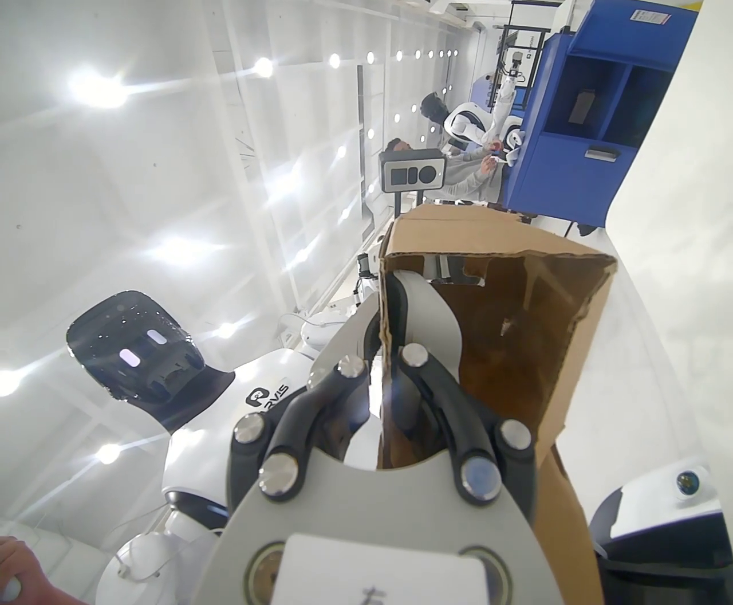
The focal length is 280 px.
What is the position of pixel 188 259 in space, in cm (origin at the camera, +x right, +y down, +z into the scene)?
(-223.0, -29.5, 303.8)

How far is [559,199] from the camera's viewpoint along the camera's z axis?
1.056m

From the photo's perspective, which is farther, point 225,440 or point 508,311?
point 225,440

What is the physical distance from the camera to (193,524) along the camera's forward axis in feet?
1.116

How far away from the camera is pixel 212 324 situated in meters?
3.426

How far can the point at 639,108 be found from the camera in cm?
89.5

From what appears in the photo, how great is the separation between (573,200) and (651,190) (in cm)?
71.2

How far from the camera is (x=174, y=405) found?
0.439 m

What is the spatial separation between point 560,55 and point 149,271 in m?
3.609

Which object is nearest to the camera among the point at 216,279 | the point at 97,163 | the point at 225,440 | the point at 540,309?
the point at 540,309

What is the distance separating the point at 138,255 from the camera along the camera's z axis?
261.2 centimetres

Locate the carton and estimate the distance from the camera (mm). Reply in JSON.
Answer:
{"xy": [515, 320], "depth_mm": 165}

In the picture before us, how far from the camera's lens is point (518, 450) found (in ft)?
0.219

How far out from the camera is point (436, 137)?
6571mm

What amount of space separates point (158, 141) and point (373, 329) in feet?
11.940

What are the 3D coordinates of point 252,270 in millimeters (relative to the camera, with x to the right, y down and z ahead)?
(-1797, -211, 3808)

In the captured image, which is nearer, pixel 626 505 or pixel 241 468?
pixel 241 468

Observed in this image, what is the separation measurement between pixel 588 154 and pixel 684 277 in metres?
0.835
